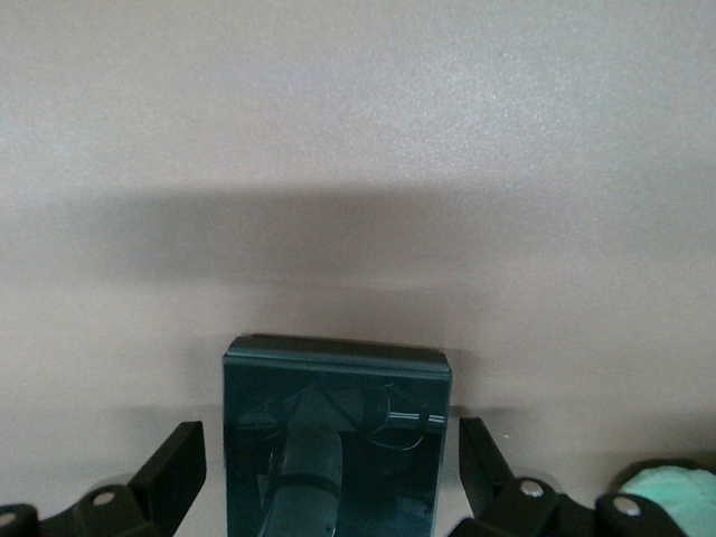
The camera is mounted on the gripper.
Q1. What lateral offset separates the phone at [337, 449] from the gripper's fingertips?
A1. right by 0.003 metres

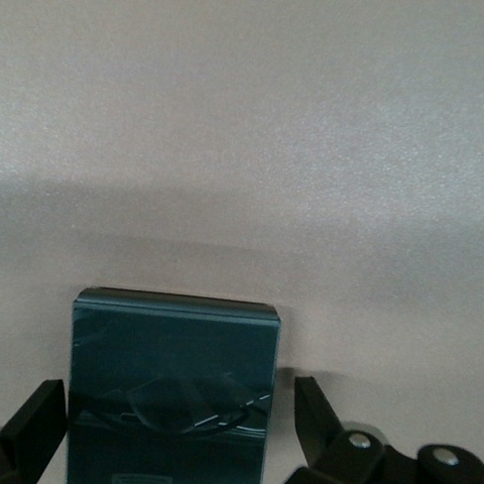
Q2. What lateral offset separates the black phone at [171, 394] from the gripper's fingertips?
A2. left by 0.001 metres

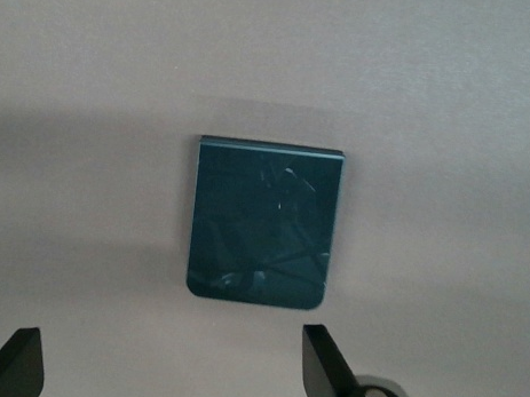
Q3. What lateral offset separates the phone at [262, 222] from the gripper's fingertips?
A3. right by 0.041 metres

